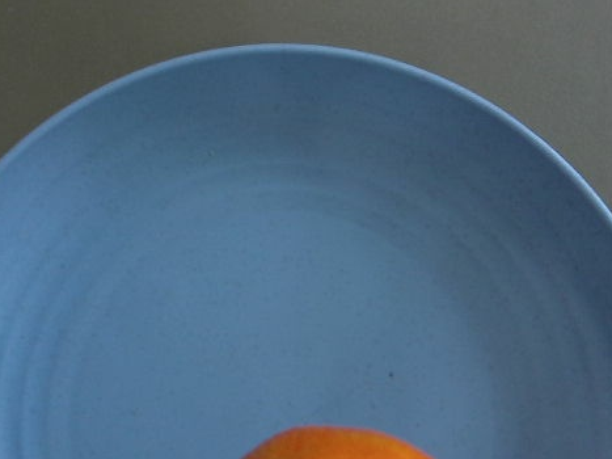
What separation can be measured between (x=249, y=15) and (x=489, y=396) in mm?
149

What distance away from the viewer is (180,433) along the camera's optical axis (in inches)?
7.53

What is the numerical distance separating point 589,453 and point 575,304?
44 mm

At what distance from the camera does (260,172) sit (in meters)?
0.195

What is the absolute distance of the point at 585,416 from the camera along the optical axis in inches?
7.32

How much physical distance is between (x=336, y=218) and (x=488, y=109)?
0.186 ft

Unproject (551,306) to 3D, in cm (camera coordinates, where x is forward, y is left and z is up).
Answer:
(18.8, -7.4, -2.3)

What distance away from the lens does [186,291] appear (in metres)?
0.195

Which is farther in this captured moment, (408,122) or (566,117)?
(566,117)

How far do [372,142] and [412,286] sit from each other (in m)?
0.048

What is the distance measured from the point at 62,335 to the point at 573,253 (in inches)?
6.26

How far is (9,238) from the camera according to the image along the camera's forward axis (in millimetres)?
176

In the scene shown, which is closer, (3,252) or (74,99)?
(3,252)

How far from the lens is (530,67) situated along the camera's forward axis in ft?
0.681

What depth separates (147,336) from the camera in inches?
7.61

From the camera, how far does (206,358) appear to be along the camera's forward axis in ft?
0.634

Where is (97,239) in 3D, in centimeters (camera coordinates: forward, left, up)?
(18.9, 6.6, -0.3)

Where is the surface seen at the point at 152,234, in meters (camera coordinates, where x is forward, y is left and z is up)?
(0.194, 0.050, -0.001)

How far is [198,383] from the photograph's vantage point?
0.193 meters

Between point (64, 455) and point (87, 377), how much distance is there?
25mm
